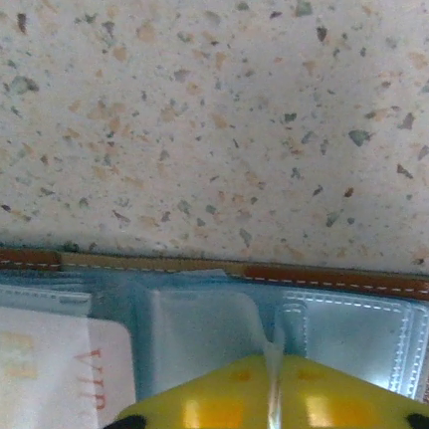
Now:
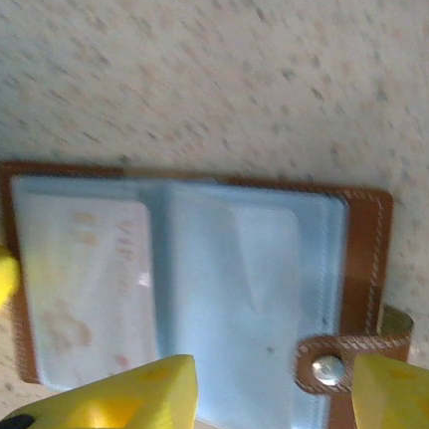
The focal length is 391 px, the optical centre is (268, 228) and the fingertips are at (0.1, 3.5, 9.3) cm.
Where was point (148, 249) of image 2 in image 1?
[130, 386]
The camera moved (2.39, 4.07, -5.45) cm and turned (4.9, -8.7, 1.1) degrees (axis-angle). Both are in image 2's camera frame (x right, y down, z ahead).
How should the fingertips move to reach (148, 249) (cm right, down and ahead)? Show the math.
Same point in image 1: (130, 386)
Lens distortion: small
With the camera's turn undone = (130, 386) rotated by (-4.9, 8.7, -1.1) degrees = (193, 421)
Disparity in y = 421 − 249 = 172 px
Pixels from centre = 421 − 228 = 193 px
Depth = (focal length × move down − pixels from centre × move ahead) ÷ disparity = (391 × 4.07 − 193 × (-5.45)) ÷ 172 = (1591.37 − (-1051.85)) ÷ 172 = 2643.22 ÷ 172 = 15.4 cm
Right of the camera = (x − centre x) × depth ÷ focal length = (148 − 268) × 15.4 ÷ 391 = -4.7 cm
Down from the camera = (y − centre y) × depth ÷ focal length = (249 − 228) × 15.4 ÷ 391 = 0.8 cm
Offset = (right, down, depth) − fingertips = (-4.7, 0.8, 15.4) − (0.1, 3.5, 9.3) = (-4.8, -2.7, 6.1) cm
Is that point where the fingertips would close? no
